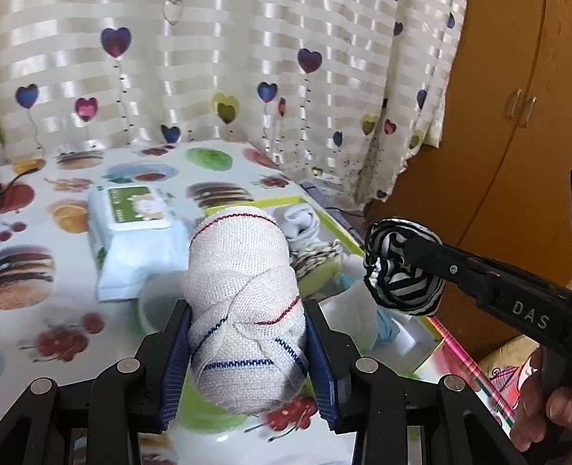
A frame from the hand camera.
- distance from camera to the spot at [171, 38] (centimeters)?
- 45.3 cm
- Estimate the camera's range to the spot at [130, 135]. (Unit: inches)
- 21.7 in
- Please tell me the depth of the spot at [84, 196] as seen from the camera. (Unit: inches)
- 14.3 in
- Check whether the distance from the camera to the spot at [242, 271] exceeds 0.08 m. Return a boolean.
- True
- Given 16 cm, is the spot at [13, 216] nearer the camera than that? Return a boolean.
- False
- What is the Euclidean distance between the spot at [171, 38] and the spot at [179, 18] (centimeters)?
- 4.3 cm
